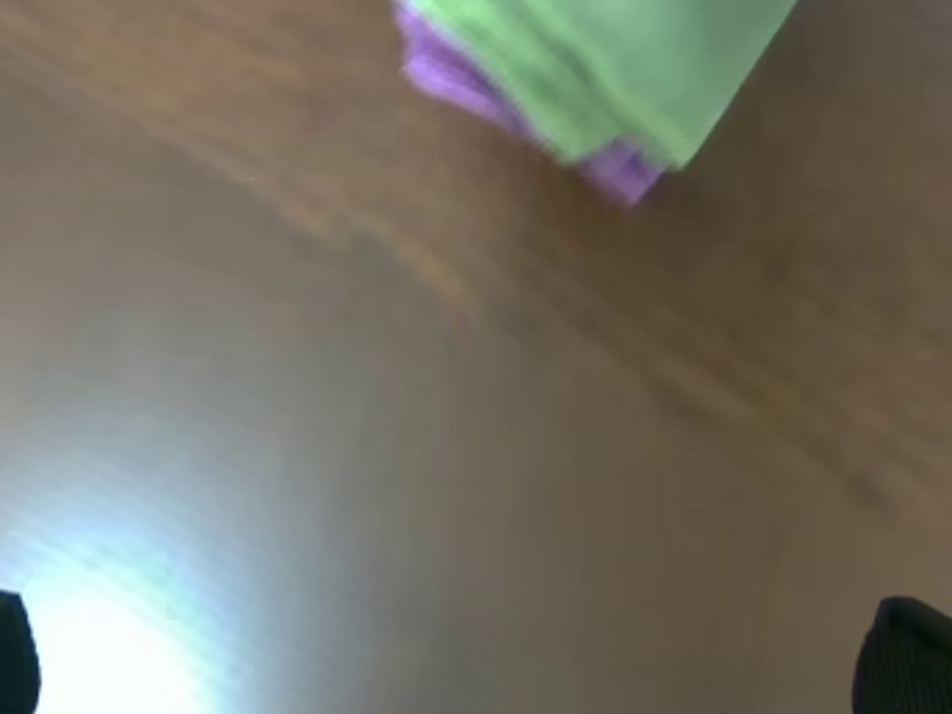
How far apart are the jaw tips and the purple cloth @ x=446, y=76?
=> About 26.6 cm from the purple cloth @ x=446, y=76.
